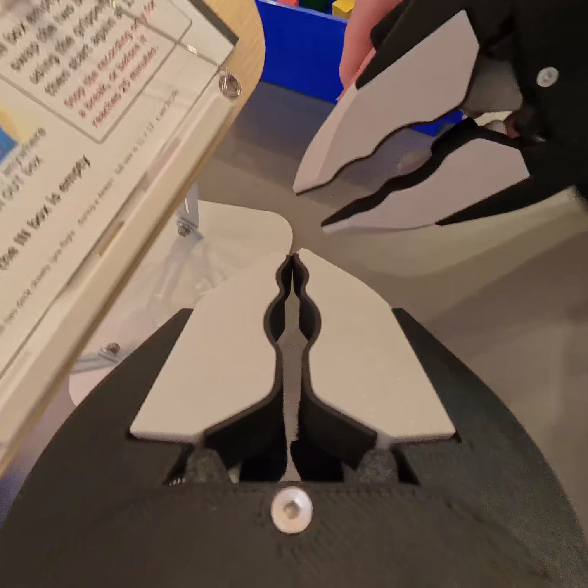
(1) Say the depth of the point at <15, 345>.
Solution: It's 5.3 inches away.
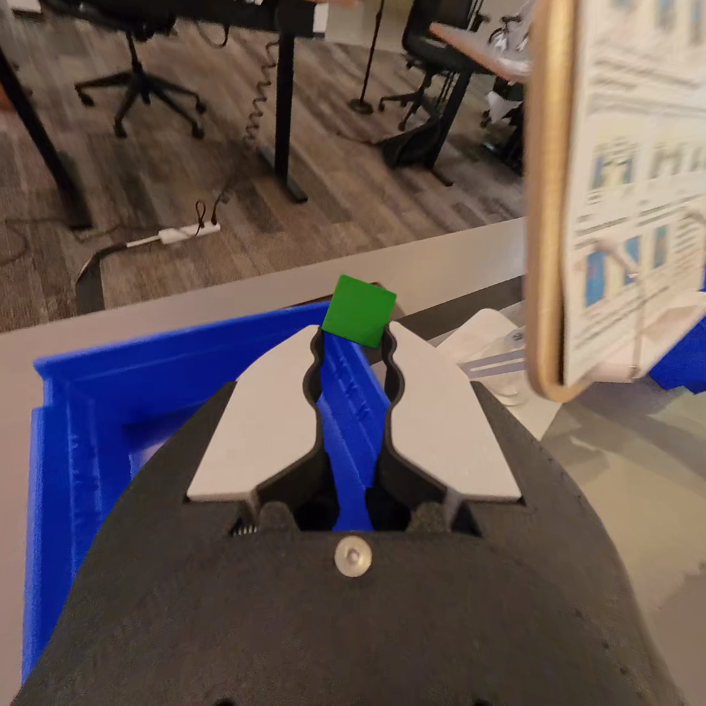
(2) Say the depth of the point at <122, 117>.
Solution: It's 63.4 inches away.
